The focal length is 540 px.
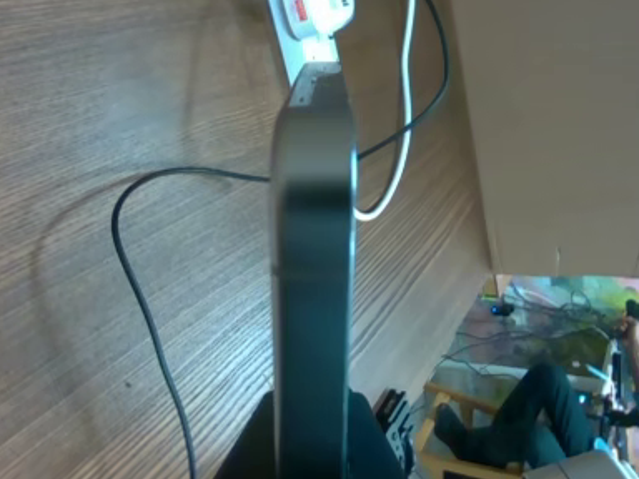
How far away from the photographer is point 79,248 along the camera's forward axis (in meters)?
0.328

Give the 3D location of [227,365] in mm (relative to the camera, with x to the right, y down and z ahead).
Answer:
(-73, 100, 431)

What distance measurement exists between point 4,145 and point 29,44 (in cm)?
6.1

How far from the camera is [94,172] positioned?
33.5 cm

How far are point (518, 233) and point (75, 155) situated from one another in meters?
0.757

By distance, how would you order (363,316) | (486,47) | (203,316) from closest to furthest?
(203,316)
(363,316)
(486,47)

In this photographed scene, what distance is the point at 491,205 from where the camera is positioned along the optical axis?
90.8 centimetres

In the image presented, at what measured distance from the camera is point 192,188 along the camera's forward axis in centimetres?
39.8

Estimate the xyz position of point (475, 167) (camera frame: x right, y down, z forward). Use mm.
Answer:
(251, -117, 871)

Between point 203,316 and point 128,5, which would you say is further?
point 203,316

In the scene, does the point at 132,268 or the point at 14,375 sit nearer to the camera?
the point at 14,375

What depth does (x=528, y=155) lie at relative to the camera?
83.3cm

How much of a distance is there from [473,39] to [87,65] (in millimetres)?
622

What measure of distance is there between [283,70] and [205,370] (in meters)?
0.265

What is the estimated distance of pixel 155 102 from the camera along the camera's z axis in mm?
371

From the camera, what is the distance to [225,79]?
423 mm

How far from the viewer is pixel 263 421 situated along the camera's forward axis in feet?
0.261
